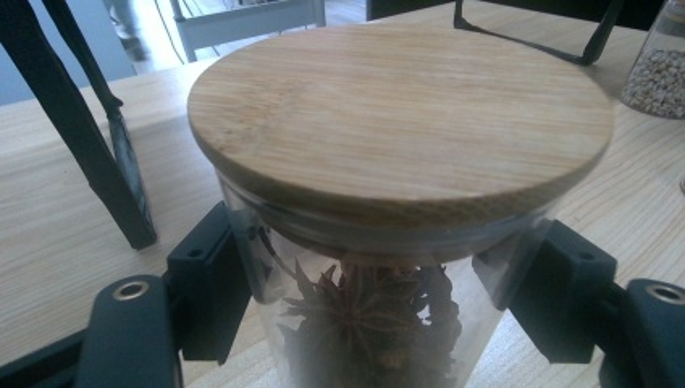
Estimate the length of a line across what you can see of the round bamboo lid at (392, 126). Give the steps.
True size ≈ 7.1 cm
Endpoints: (190, 116), (610, 137)
Apparent size = √((610 - 190)² + (137 - 116)²) = 421 px
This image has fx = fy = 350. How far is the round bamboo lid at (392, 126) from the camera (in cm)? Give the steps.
Distance from the camera = focal length · true size / apparent size = 350 · 7.1 / 421 = 5.9 cm
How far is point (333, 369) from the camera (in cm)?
7.4
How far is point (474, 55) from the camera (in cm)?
8.5
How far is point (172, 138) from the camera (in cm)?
26.6
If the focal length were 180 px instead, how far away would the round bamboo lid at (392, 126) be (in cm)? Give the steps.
Distance from the camera = focal length · true size / apparent size = 180 · 7.1 / 421 = 3.0 cm
